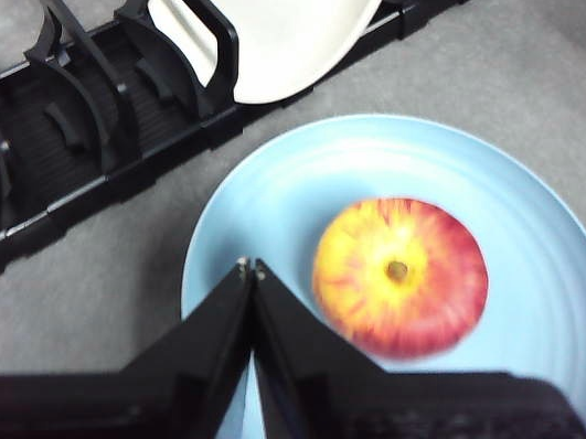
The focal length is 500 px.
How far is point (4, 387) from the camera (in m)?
0.06
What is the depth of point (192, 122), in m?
0.29
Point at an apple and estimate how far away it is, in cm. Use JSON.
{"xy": [401, 274], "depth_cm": 21.9}
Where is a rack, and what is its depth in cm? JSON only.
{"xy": [72, 157], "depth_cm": 28.9}
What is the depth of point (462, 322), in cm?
21.4
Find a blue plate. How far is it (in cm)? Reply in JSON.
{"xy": [273, 206], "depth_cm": 27.8}
